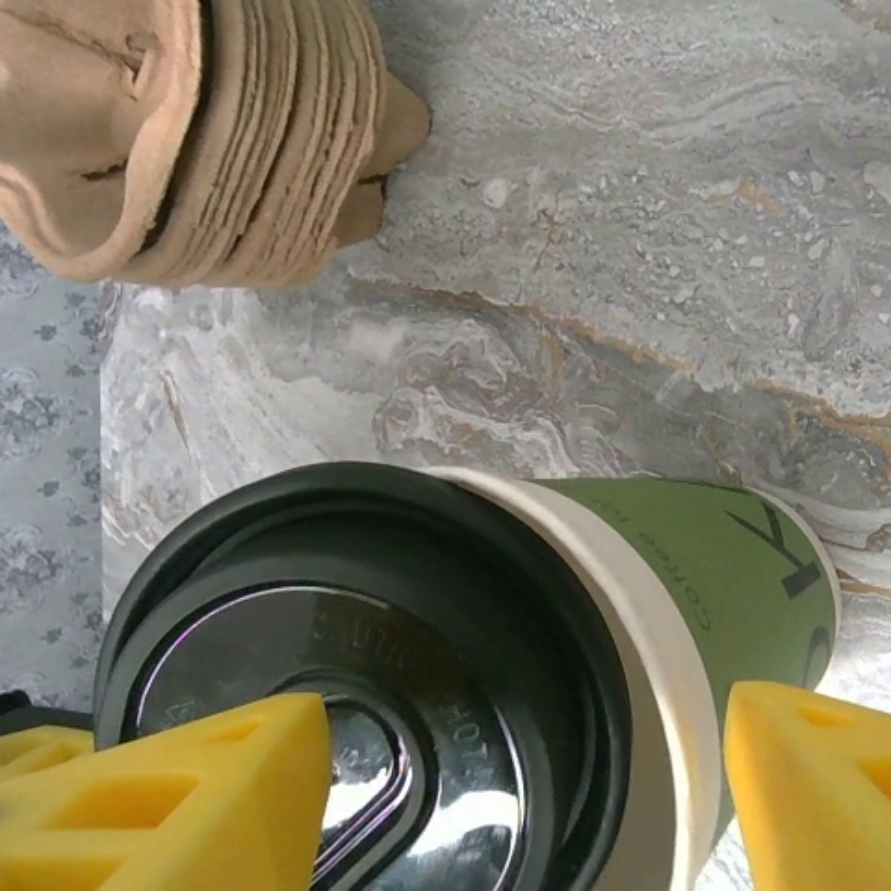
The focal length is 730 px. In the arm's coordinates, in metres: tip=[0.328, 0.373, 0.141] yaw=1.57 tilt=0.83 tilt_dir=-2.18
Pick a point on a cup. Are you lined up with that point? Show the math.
Cup: pixel (721, 559)
Going straight down, the gripper lands at: (526, 720)
Offset right in the image: about -0.002 m
Offset up in the image: about 0.013 m
Image right, in the arm's axes = (cos(yaw), sin(yaw)) = (cos(1.57), sin(1.57)) = (0.001, 1.000)
Image up, in the arm's axes = (-sin(yaw), cos(yaw)) = (-1.000, 0.001)
Move = offset right * image right + offset up * image up = -0.002 * (0.001, 1.000) + 0.013 * (-1.000, 0.001) = (-0.013, -0.002) m
Target = tip + move = (0.328, 0.373) + (-0.013, -0.002) = (0.315, 0.371) m
Length of the move = sqrt((-0.013)^2 + (-0.002)^2) = 0.013 m
Lined up (within 0.02 m)? 0.013 < 0.02, so yes
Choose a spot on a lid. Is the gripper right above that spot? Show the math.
Lid: pixel (370, 633)
Going straight down, the gripper lands at: (526, 720)
Offset right in the image: about -0.016 m
Offset up in the image: about 0.011 m
Image right, in the arm's axes = (cos(yaw), sin(yaw)) = (cos(1.57), sin(1.57)) = (0.001, 1.000)
Image up, in the arm's axes = (-sin(yaw), cos(yaw)) = (-1.000, 0.001)
Move = offset right * image right + offset up * image up = -0.016 * (0.001, 1.000) + 0.011 * (-1.000, 0.001) = (-0.011, -0.016) m
Target = tip + move = (0.328, 0.373) + (-0.011, -0.016) = (0.317, 0.357) m
Length of the move = sqrt((-0.011)^2 + (-0.016)^2) = 0.019 m
Lined up (within 0.02 m)? 0.019 < 0.02, so yes
